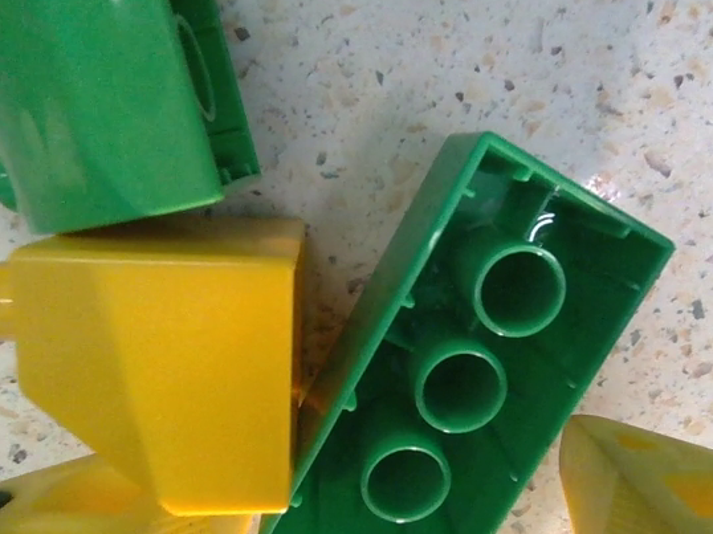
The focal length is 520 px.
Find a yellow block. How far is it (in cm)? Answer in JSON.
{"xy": [154, 329], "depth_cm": 5.8}
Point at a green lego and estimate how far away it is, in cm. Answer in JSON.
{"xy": [510, 280], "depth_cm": 8.3}
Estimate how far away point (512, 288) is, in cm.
8.2
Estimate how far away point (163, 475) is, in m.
0.06
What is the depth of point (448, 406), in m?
0.08
